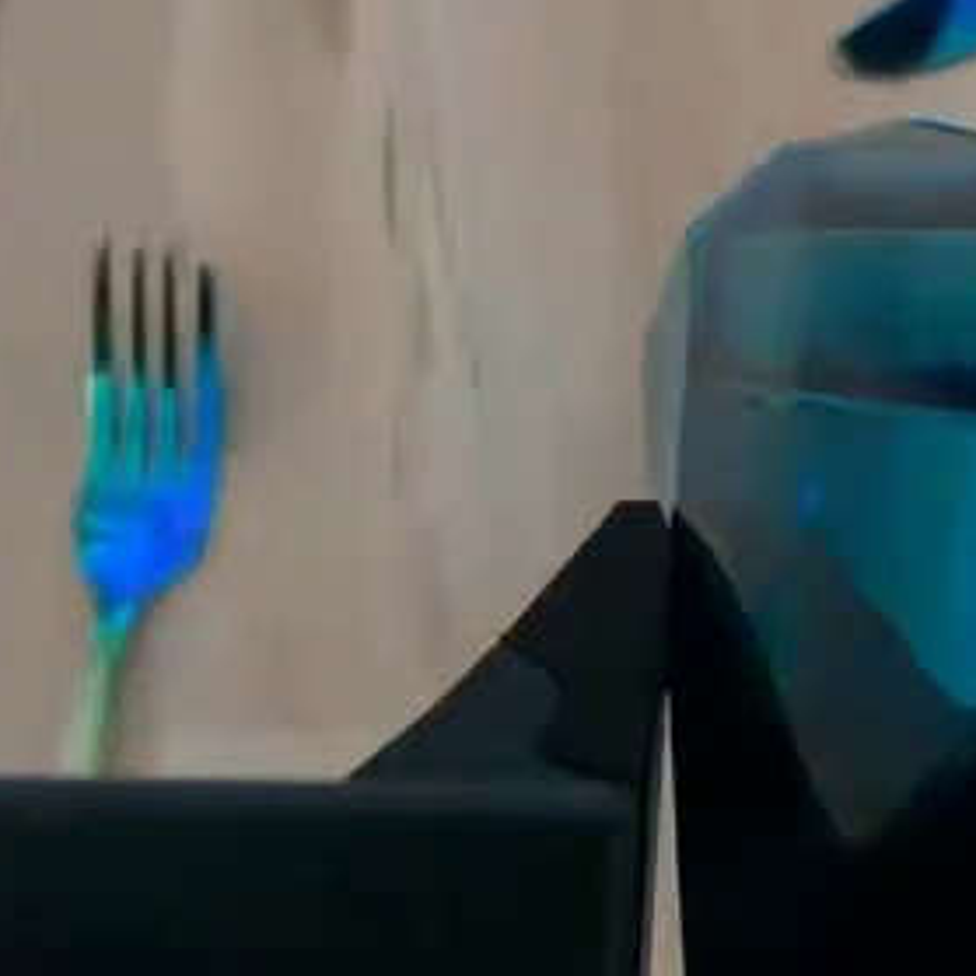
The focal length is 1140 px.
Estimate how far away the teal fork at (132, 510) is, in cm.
20.6
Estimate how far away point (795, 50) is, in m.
0.241
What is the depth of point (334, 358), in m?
0.222
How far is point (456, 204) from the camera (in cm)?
23.0
